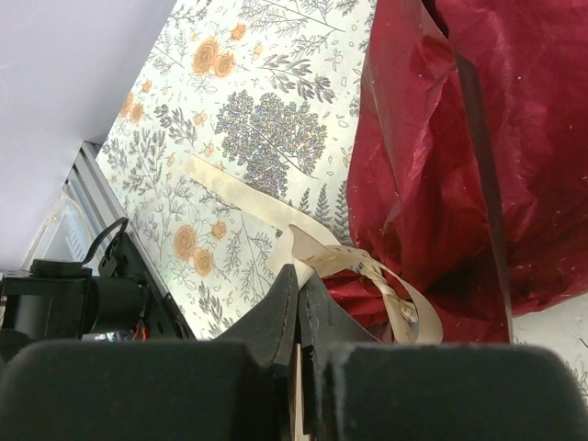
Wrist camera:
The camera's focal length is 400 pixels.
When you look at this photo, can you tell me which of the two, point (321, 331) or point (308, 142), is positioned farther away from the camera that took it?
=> Point (308, 142).
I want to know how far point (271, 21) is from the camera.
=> 41.1 cm.
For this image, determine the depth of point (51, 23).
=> 51.0 cm.
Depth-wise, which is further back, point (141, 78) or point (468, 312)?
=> Point (141, 78).
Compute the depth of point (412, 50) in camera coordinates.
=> 19.7 cm.
